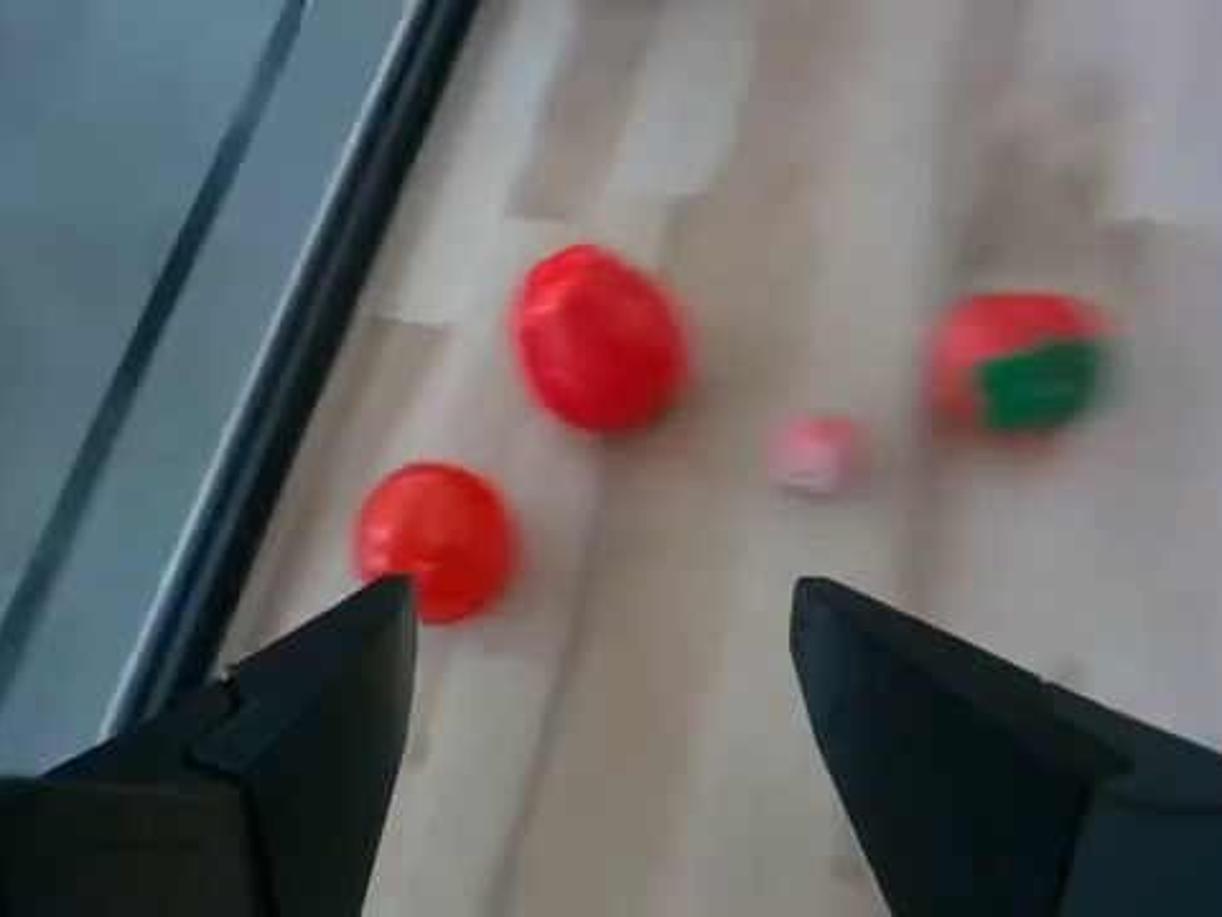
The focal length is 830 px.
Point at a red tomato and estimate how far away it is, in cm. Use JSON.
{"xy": [602, 352], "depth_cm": 26.1}
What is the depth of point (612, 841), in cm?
25.2
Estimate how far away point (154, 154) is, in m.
1.85
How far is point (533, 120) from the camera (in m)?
0.36
